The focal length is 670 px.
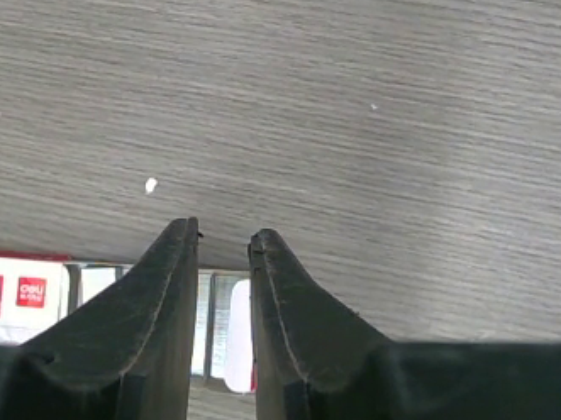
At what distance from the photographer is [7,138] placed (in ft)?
0.758

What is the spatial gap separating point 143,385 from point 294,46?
0.175 meters

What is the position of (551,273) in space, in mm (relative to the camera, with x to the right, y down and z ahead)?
(91, 21, 231)

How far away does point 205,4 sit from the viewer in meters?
0.229

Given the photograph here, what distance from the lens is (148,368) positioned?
0.251 feet

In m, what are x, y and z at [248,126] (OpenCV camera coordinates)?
(-0.011, -0.029, 0.230)

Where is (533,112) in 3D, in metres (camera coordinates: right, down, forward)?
(0.085, -0.033, 0.229)

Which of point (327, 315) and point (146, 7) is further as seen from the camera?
point (146, 7)

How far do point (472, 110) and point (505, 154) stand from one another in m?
0.019

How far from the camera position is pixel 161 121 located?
23.0cm

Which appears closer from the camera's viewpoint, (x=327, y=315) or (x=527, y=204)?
(x=327, y=315)

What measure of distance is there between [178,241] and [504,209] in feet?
0.452

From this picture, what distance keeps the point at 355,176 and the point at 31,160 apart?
115 mm

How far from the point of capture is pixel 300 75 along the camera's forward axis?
230 mm

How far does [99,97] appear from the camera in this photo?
230 millimetres

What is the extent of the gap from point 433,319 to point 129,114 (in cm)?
12.6

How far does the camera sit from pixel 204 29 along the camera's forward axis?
22.9 cm

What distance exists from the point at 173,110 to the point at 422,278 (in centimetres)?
10.3

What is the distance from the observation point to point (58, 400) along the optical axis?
4.3cm

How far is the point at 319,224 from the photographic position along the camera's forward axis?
23.1 centimetres
